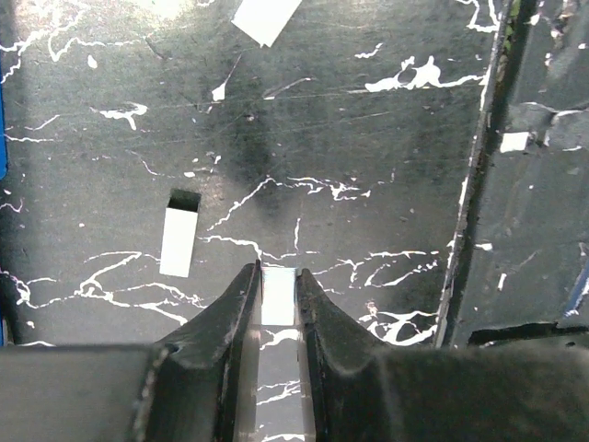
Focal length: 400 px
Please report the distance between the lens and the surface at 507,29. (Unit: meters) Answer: Around 0.140 meters.
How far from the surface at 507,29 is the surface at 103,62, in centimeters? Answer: Around 13.9 centimeters.
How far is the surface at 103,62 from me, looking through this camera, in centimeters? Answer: Around 13.1 centimeters.
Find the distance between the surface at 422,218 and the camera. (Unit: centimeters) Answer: Around 17.7 centimeters.
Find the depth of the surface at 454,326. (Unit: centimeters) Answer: Around 22.4 centimeters.
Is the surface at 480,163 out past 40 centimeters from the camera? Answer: No.
